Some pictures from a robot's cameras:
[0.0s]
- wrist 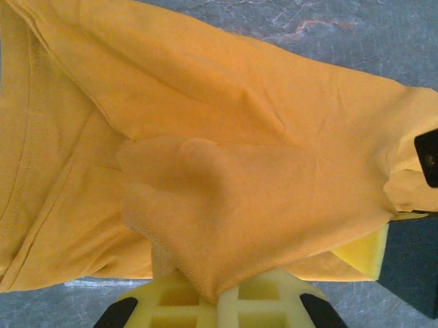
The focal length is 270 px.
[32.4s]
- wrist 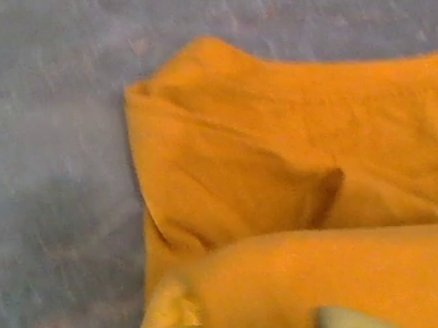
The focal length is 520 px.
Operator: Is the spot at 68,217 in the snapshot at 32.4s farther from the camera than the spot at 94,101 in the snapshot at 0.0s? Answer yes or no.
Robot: yes
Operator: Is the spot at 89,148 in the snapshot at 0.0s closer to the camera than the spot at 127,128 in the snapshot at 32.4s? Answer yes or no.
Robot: yes
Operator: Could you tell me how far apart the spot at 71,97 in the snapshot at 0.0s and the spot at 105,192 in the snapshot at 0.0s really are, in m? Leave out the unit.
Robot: 0.073
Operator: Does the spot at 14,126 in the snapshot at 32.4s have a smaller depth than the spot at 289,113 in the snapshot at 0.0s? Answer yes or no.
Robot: yes
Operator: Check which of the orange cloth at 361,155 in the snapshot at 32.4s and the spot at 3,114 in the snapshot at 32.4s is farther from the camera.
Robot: orange cloth at 361,155 in the snapshot at 32.4s
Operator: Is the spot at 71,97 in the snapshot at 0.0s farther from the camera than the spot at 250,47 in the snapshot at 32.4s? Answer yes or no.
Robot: no
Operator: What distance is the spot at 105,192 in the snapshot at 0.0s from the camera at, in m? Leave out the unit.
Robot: 0.203
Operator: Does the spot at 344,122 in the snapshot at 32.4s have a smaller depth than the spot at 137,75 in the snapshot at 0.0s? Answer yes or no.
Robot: no
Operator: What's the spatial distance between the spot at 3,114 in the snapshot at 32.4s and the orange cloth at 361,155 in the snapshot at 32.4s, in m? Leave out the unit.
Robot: 0.169
